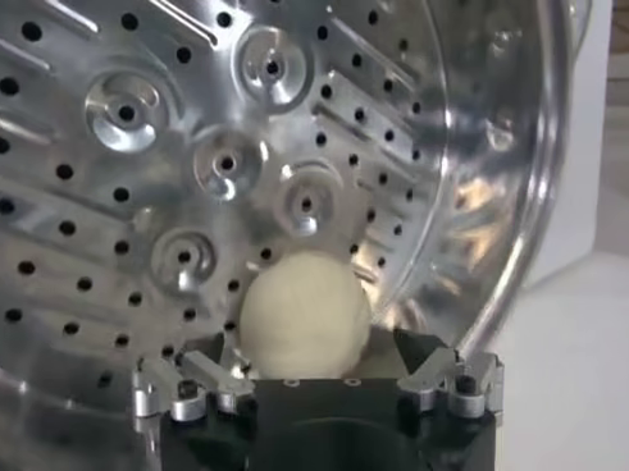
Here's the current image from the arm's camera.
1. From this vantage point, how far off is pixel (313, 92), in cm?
21.9 centimetres
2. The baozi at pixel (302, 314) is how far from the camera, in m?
0.229 metres
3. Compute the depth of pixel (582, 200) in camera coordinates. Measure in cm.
61.5 centimetres
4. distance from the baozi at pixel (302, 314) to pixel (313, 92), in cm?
11.7 centimetres
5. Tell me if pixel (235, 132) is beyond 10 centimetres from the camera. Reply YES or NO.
YES
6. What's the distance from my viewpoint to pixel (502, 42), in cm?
21.6 centimetres
